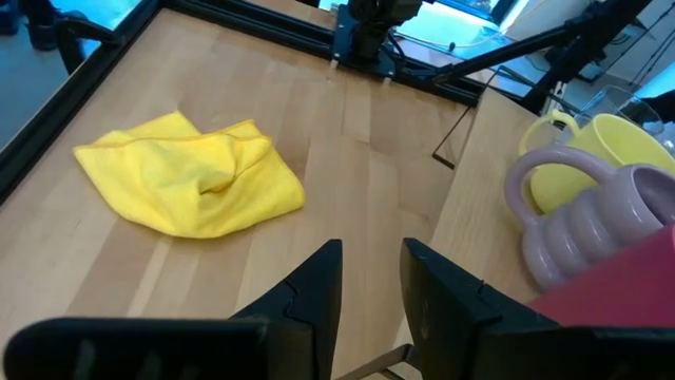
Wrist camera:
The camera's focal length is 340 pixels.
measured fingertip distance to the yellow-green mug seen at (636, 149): 35.2 cm.
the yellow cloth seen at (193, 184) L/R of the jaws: Left.
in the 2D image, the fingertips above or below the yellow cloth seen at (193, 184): Below.
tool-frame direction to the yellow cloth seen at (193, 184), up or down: Down.
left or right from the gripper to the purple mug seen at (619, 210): Right.
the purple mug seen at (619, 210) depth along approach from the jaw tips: 11.3 cm.
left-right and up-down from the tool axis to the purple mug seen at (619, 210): Right 17.6 cm and down 3.3 cm.
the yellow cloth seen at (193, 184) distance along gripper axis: 23.0 cm.
